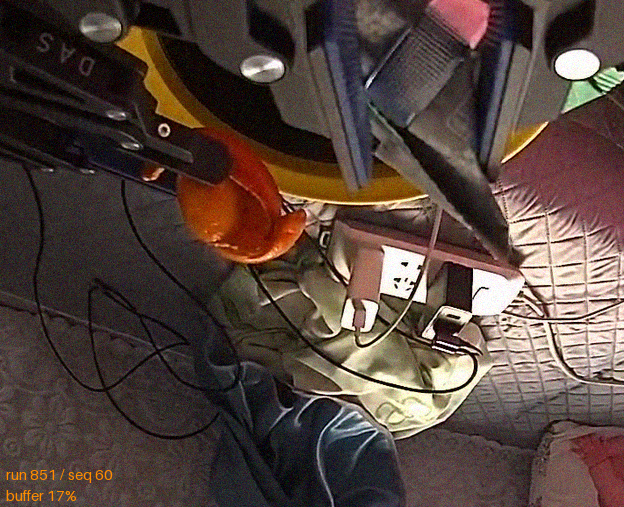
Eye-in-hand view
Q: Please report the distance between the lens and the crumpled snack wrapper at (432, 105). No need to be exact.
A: 4 inches
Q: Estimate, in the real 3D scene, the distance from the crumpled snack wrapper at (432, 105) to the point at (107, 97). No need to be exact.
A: 4 inches
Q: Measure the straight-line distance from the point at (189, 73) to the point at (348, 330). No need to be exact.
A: 13 inches
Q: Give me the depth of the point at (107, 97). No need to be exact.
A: 6 inches
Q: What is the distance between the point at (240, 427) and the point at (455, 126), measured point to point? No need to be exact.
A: 26 inches
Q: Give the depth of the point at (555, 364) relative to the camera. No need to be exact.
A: 26 inches
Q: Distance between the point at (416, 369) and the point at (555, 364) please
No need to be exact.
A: 9 inches
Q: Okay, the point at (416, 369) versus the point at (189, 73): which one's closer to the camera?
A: the point at (189, 73)
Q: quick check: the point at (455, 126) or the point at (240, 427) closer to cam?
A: the point at (455, 126)
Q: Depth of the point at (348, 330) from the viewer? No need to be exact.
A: 23 inches
